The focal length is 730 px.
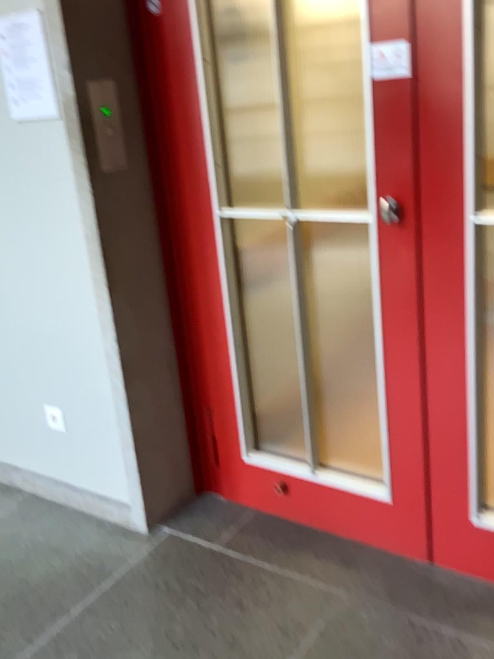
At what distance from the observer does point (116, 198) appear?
7.32 feet

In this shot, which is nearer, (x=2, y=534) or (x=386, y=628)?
(x=386, y=628)

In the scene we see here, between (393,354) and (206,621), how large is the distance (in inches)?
36.8

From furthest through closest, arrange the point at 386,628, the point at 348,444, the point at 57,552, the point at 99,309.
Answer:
the point at 348,444 → the point at 57,552 → the point at 99,309 → the point at 386,628

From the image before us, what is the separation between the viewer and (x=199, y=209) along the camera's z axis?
2286mm

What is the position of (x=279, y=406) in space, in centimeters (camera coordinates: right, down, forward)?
(12, 30, 287)

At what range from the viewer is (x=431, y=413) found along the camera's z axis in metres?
2.07

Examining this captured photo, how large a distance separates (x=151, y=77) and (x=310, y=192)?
617mm

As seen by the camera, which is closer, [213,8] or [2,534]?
[213,8]

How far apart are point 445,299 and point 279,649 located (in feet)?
3.41

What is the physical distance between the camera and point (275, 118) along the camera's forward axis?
2576mm

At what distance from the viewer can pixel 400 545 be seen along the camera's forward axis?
90.7 inches

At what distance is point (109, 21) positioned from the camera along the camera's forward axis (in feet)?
6.90

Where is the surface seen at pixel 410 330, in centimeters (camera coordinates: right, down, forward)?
(45, 0, 201)

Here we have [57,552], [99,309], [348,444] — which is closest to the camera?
[99,309]

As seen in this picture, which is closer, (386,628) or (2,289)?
(386,628)

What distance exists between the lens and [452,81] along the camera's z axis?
1718 mm

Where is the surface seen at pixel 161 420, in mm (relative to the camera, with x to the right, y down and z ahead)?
(-295, 312, 2529)

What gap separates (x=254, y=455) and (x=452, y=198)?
1.17 m

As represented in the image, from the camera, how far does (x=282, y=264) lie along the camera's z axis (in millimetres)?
2702

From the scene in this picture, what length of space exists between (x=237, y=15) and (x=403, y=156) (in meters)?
0.96

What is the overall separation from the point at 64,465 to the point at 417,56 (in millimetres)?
1900

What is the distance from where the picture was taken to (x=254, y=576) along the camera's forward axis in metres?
2.31
